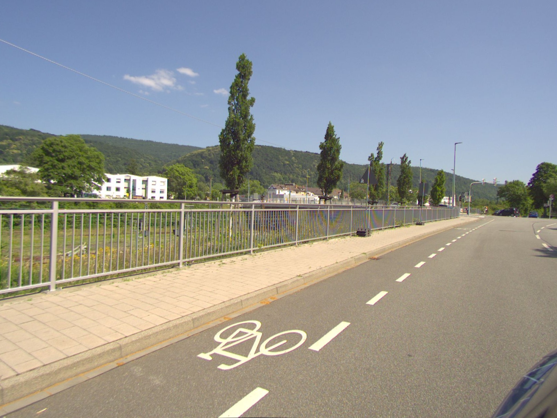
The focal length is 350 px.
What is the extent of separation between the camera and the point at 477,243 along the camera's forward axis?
14619 millimetres

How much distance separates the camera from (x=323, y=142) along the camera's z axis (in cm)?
1703

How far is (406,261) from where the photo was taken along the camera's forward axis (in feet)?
31.5

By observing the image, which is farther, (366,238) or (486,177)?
(486,177)

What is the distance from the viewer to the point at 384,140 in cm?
2339

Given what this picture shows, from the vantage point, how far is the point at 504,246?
1334cm

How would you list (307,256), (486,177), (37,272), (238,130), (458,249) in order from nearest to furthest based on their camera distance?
(37,272) → (307,256) → (238,130) → (458,249) → (486,177)

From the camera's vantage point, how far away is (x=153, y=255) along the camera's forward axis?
7.70m

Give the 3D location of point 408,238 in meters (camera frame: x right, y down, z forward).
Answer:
(5.50, 1.19, 15.11)

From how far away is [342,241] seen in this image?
12.2 meters

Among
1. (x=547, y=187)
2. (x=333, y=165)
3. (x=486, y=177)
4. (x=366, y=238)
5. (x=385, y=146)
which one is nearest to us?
(x=366, y=238)

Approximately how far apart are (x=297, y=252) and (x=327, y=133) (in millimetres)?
9154

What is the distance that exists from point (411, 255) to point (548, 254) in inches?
179

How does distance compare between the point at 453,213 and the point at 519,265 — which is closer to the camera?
the point at 519,265

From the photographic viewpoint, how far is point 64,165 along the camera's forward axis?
7397 centimetres

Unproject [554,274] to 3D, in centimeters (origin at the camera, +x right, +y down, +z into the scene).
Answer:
(607, 139, 806)

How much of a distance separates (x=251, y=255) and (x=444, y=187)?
1467 inches

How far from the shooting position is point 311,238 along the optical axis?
46.0 feet

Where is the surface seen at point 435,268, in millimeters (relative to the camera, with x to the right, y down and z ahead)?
(3748, 1362, 8556)

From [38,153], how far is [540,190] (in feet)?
367

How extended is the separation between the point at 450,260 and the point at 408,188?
64.3 feet

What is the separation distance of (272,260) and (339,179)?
31.7 ft
